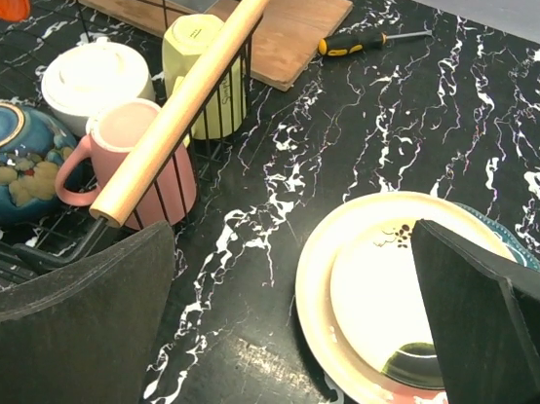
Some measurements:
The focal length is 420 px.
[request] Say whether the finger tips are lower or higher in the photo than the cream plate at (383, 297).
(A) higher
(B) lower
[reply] A
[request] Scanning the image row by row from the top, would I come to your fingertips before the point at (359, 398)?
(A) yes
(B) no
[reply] A
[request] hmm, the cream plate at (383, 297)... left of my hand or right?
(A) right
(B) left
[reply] A
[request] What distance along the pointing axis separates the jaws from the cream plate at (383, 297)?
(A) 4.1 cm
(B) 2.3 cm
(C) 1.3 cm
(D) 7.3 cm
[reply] D
